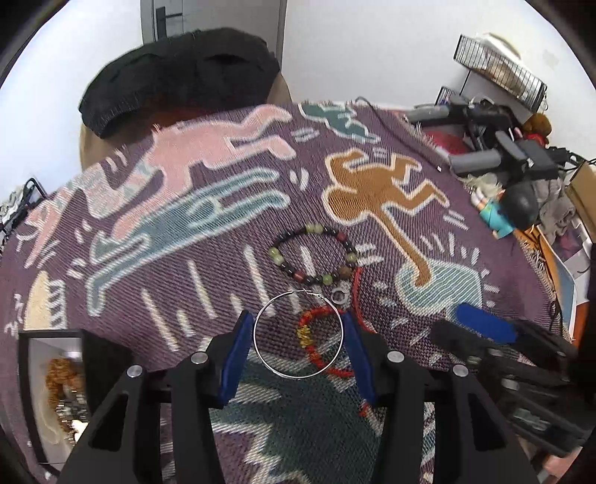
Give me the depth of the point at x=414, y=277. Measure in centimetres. 19
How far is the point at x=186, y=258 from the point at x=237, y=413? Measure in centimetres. 13
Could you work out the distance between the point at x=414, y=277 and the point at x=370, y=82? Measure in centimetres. 101
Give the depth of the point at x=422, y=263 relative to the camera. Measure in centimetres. 20
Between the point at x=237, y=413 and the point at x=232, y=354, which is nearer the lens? point at x=232, y=354
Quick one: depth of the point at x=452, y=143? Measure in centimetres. 36
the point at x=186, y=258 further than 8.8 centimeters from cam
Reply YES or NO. YES
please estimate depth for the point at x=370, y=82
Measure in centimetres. 78
